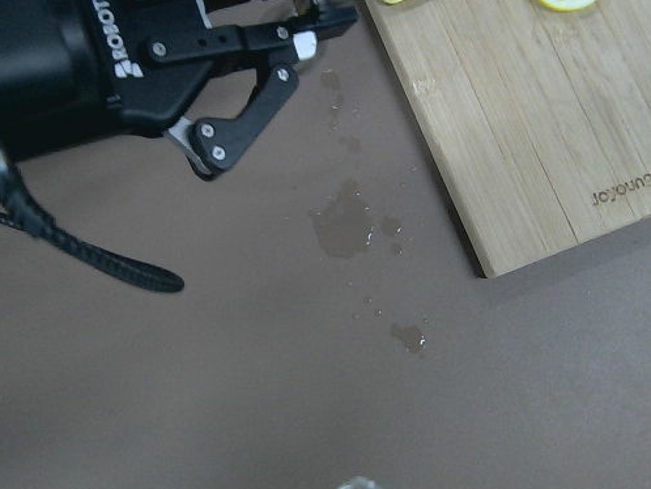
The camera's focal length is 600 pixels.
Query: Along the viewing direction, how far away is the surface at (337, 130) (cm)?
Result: 44.5cm.
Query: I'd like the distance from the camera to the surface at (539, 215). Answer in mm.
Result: 421mm.
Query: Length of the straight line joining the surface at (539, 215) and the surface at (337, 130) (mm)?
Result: 154mm.
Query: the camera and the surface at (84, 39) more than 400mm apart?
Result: No.
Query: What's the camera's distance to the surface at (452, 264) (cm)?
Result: 43.0cm.
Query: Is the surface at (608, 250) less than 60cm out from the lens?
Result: Yes.
